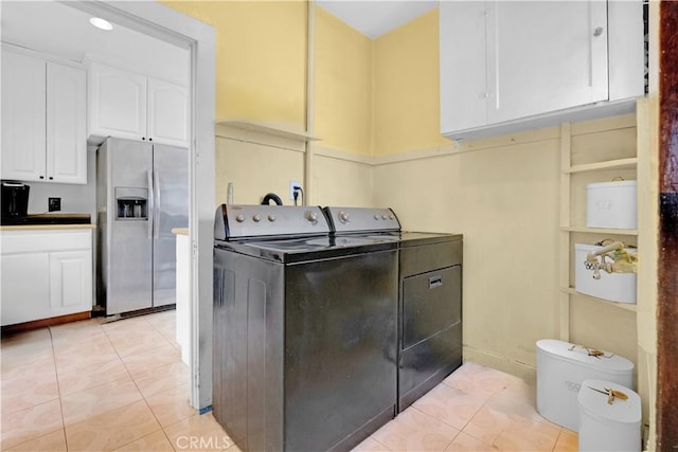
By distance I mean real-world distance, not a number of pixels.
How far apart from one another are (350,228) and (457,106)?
103 cm

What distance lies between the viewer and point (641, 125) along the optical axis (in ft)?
4.77

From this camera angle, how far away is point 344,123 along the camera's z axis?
2.70 m

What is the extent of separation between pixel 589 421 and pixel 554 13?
1.93 m

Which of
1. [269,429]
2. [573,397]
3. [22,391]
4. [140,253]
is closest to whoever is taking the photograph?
[269,429]

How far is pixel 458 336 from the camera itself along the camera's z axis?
228 centimetres

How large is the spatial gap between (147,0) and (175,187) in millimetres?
2305

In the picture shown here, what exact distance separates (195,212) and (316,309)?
90 cm

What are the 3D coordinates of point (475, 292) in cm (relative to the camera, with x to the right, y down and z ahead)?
(97, 48, 230)

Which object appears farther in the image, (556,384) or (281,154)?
(281,154)

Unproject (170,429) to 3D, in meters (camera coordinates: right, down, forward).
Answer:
(-0.85, 1.02, 1.62)

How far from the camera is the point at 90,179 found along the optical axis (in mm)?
3639

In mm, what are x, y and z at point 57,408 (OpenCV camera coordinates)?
(-1562, 1012, 1786)

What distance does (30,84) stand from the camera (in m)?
3.04

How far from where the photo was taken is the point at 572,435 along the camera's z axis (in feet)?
5.16

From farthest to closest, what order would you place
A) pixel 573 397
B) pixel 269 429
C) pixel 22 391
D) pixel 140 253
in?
pixel 140 253
pixel 22 391
pixel 573 397
pixel 269 429

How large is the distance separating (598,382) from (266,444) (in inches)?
60.1

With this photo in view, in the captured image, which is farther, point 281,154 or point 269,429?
point 281,154

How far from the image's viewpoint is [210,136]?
177 centimetres

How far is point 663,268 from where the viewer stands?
25 cm

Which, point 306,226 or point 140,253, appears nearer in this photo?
point 306,226

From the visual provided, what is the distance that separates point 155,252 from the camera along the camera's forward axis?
3.45 m

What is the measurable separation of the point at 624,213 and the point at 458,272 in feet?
3.23
